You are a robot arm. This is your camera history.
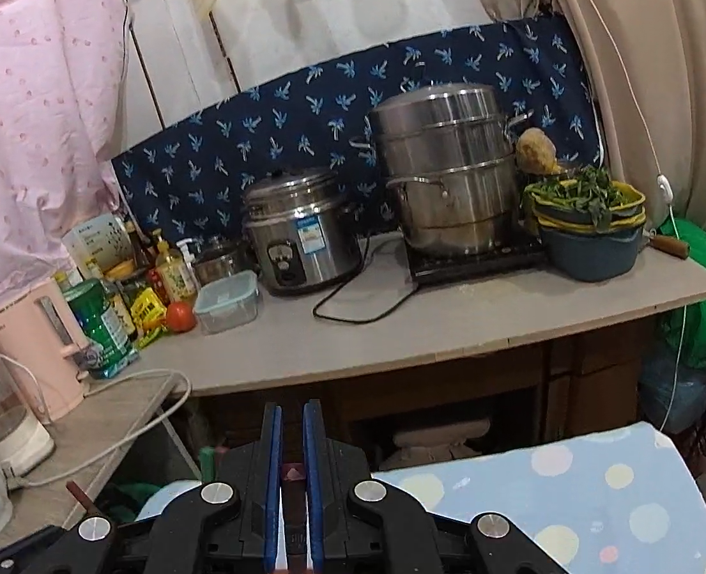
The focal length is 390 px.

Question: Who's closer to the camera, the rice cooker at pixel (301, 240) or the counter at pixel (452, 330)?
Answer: Between the rice cooker at pixel (301, 240) and the counter at pixel (452, 330), the one closer to the camera is the counter.

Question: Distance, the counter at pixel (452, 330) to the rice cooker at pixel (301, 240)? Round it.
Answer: Taking depth into account, the counter at pixel (452, 330) and the rice cooker at pixel (301, 240) are 38cm apart.

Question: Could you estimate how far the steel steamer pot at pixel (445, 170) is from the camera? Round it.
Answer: The image puts the steel steamer pot at pixel (445, 170) at a depth of 68cm.

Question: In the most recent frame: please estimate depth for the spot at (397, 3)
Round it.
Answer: The estimated depth of the spot at (397, 3) from the camera is 95cm.

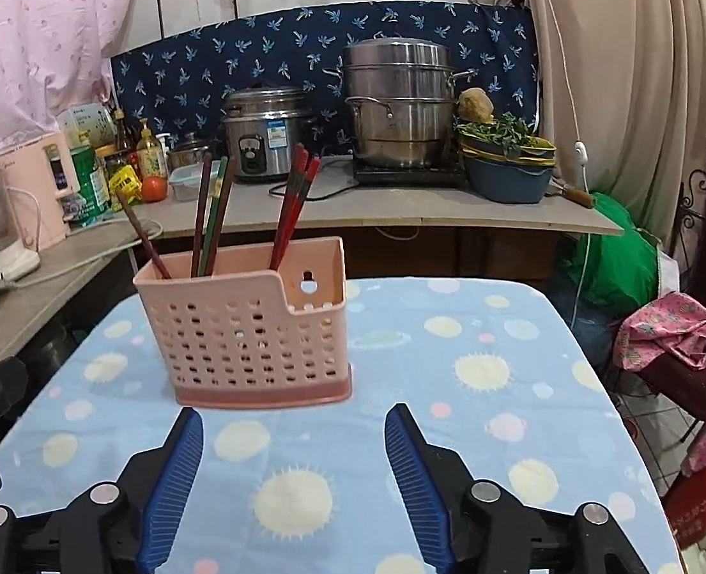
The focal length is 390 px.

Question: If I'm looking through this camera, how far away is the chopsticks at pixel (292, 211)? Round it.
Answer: The distance from the camera to the chopsticks at pixel (292, 211) is 33cm.

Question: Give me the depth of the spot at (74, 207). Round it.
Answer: The spot at (74, 207) has a depth from the camera of 78cm.

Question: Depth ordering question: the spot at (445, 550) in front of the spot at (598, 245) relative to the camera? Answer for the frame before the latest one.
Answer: yes

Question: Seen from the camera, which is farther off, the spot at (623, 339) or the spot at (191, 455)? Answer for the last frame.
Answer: Comparing the spot at (623, 339) with the spot at (191, 455), the object at greater depth is the spot at (623, 339).

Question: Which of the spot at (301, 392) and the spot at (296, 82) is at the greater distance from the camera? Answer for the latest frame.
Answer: Between the spot at (301, 392) and the spot at (296, 82), the one lying at greater depth is the spot at (296, 82).

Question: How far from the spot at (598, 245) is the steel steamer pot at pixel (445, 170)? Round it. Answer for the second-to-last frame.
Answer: The distance of the steel steamer pot at pixel (445, 170) from the spot at (598, 245) is about 30cm.

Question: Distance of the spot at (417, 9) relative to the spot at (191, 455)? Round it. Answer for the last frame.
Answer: Between the spot at (191, 455) and the spot at (417, 9), the distance is 133cm.

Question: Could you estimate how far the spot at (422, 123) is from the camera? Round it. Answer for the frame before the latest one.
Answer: The depth of the spot at (422, 123) is 66cm.

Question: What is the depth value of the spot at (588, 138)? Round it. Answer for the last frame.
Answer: Looking through the camera, the spot at (588, 138) is about 105cm away.

